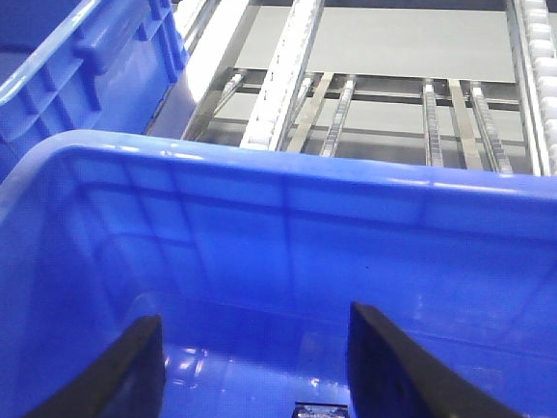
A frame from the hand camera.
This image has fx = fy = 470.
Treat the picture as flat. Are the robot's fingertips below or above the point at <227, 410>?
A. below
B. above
B. above
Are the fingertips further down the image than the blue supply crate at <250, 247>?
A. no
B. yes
B. yes
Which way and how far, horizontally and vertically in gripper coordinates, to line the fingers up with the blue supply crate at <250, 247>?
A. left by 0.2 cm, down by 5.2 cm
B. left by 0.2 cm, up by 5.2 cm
A. left by 0.2 cm, down by 5.2 cm
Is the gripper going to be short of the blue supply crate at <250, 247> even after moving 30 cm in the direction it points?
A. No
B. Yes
A. No
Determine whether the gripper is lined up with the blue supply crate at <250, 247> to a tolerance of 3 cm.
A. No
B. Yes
A. No
